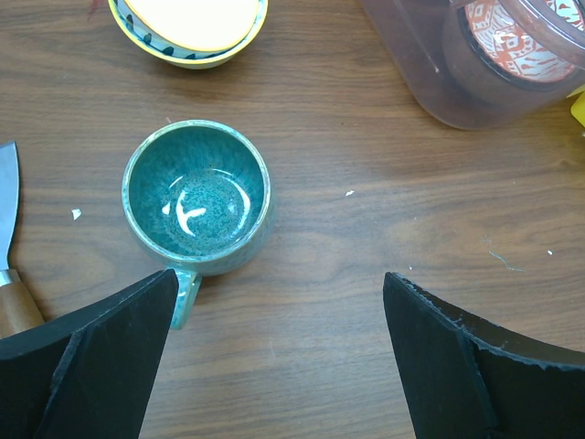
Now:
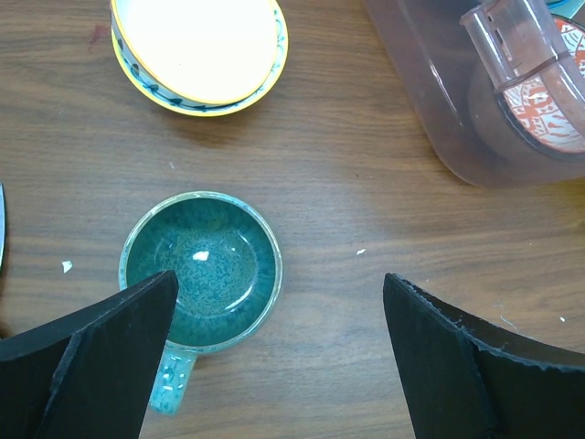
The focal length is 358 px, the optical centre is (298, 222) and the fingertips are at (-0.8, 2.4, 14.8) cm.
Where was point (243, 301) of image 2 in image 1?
[238, 235]
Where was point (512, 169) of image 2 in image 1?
[492, 110]
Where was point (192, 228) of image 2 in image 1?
[189, 173]
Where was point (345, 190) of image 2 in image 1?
[332, 137]
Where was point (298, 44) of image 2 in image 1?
[280, 7]
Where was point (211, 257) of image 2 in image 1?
[209, 199]
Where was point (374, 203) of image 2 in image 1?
[360, 148]
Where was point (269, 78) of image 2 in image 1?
[252, 29]
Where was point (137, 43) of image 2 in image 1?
out of view
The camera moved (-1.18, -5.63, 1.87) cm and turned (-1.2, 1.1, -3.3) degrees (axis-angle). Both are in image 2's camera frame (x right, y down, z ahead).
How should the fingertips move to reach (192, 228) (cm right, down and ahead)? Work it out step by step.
In image 1: (189, 173)
Lens distortion: small
Corrected for the turn = (189, 173) rotated by (1.2, -1.1, 3.3) degrees = (184, 159)
Shift in y = 159 − 228 = -69 px
Pixels from centre = 159 − 222 = -63 px
Depth = (focal length × move down − pixels from centre × move ahead) / shift = (358 × (-5.63) − (-63) × 1.87) / (-69) = (-2015.54 − (-117.81)) / (-69) = -1897.73 / (-69) = 27.5 cm
Right of the camera = (x − centre x) × depth / focal length = (192 − 298) × 27.5 / 358 = -8.1 cm
Down from the camera = (y − centre y) × depth / focal length = (228 − 222) × 27.5 / 358 = 0.5 cm
From the fingertips = (right, down, depth) − fingertips = (-8.1, 0.5, 27.5) − (-0.8, 2.4, 14.8) = (-7.3, -1.9, 12.7) cm
Is that point where the fingertips would close? no
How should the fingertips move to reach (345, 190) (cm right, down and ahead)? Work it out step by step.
In image 1: (332, 137)
Lens distortion: small
Corrected for the turn = (332, 137) rotated by (1.2, -1.1, 3.3) degrees = (330, 131)
Shift in y = 131 − 190 = -59 px
Pixels from centre = 131 − 222 = -91 px
Depth = (focal length × move down − pixels from centre × move ahead) / shift = (358 × (-5.63) − (-91) × 1.87) / (-59) = (-2015.54 − (-170.17)) / (-59) = -1845.37 / (-59) = 31.3 cm
Right of the camera = (x − centre x) × depth / focal length = (345 − 298) × 31.3 / 358 = 4.1 cm
Down from the camera = (y − centre y) × depth / focal length = (190 − 222) × 31.3 / 358 = -2.8 cm
From the fingertips = (right, down, depth) − fingertips = (4.1, -2.8, 31.3) − (-0.8, 2.4, 14.8) = (4.9, -5.2, 16.5) cm
Is that point where the fingertips would close? no
